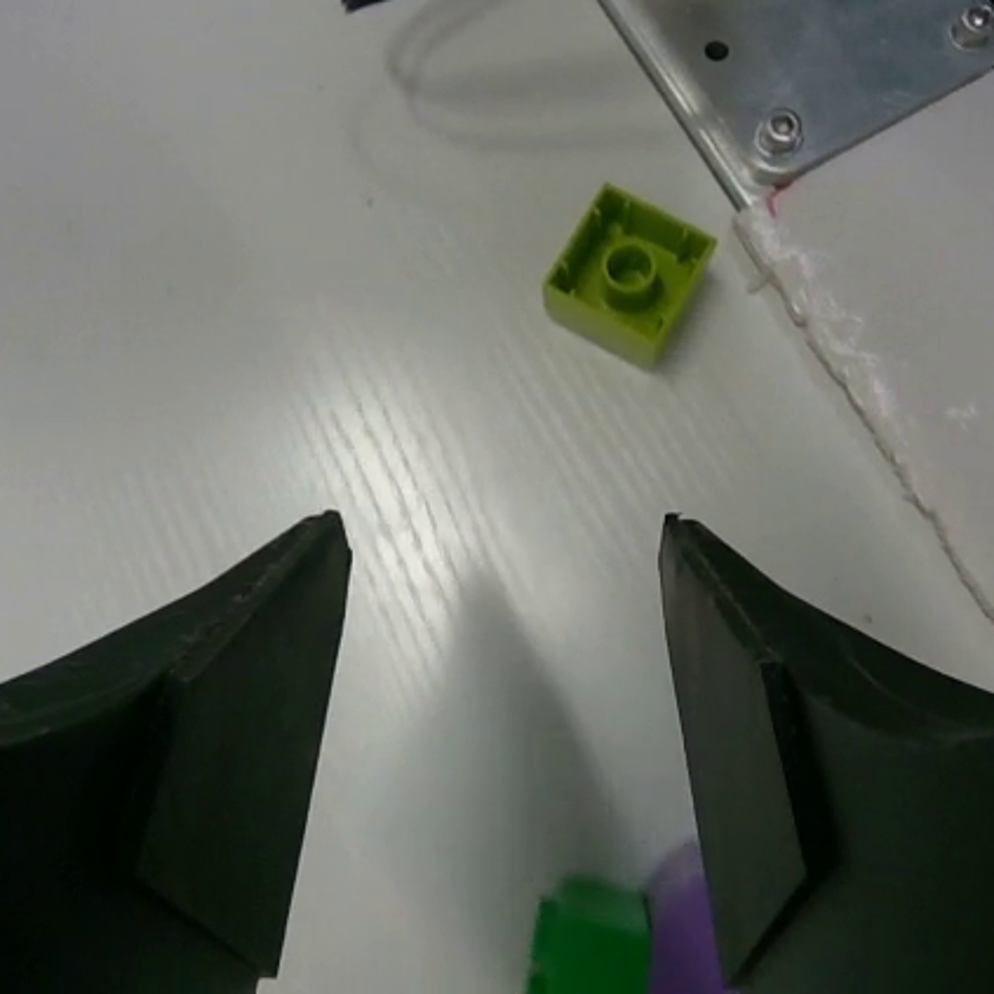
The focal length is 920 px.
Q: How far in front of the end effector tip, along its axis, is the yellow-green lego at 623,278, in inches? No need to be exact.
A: approximately 4 in
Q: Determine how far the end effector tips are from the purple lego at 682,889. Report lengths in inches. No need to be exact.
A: approximately 4 in
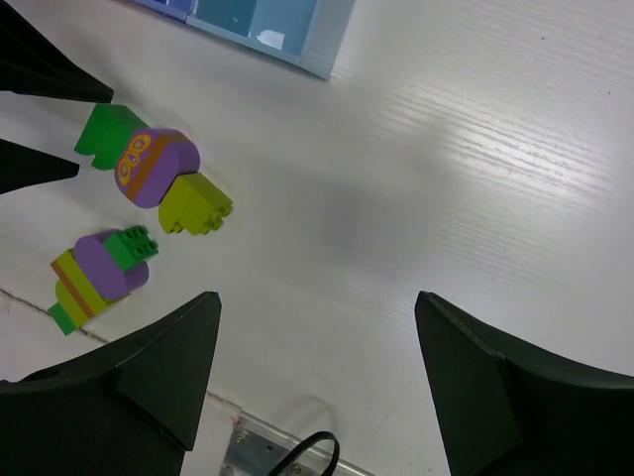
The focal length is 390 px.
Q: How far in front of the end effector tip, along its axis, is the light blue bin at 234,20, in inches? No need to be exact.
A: approximately 8 in
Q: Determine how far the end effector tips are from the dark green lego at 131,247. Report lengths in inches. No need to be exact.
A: approximately 10 in
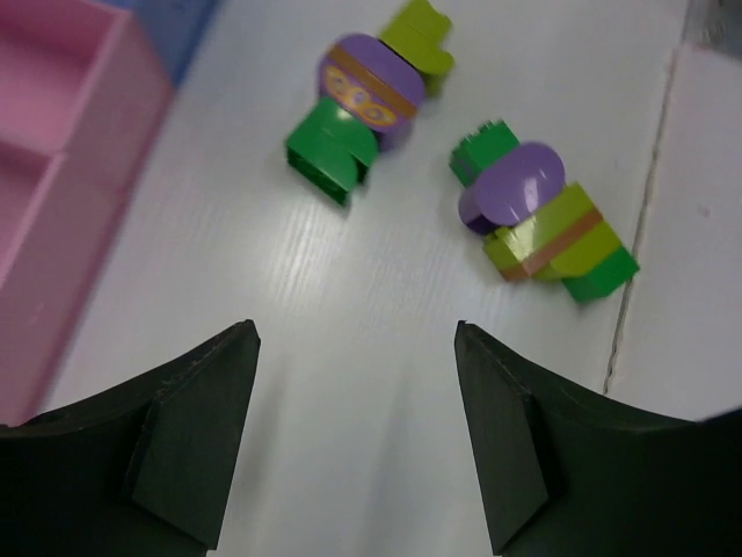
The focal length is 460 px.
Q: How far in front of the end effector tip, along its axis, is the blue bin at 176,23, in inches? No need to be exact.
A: approximately 8 in
